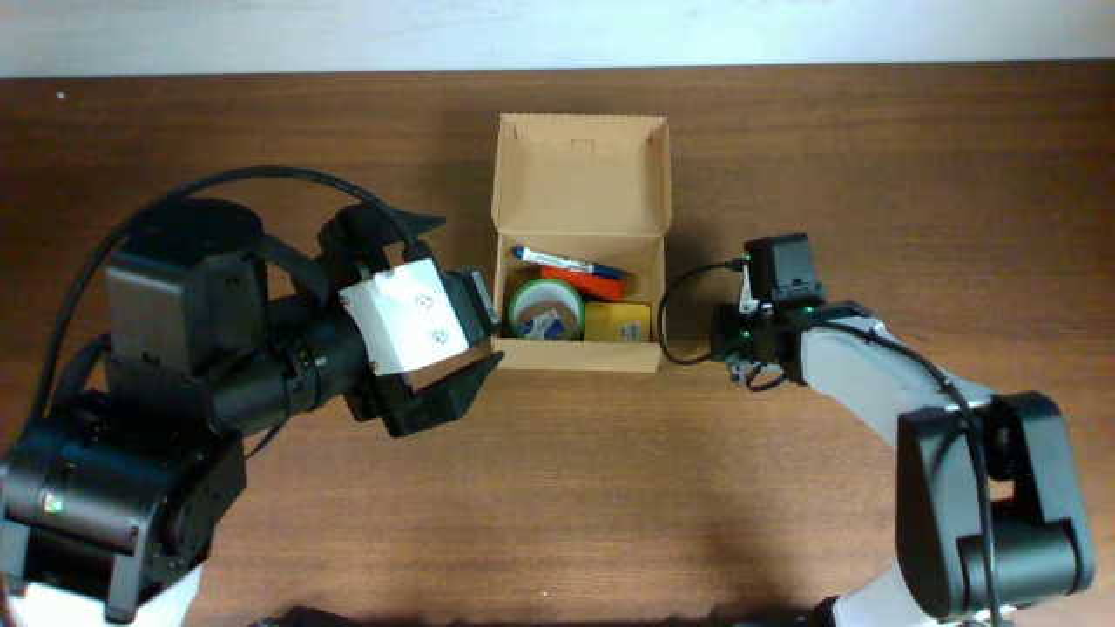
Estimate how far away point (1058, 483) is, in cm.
46.5
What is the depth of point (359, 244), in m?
0.458
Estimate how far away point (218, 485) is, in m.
0.362
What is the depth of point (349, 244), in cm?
45.4
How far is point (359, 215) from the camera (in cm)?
46.3
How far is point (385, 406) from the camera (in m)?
0.469
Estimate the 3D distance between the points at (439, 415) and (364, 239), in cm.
11.4
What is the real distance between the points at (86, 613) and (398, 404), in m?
0.180
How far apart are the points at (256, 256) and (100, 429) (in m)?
0.100
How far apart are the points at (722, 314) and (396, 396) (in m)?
0.482
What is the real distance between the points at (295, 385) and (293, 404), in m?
0.012
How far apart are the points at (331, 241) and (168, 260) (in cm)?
15.4
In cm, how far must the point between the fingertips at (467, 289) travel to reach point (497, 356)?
5.0
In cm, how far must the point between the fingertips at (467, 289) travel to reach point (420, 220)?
6.0
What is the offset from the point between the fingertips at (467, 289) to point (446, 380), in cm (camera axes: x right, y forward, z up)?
-1.2, -1.5, -6.0
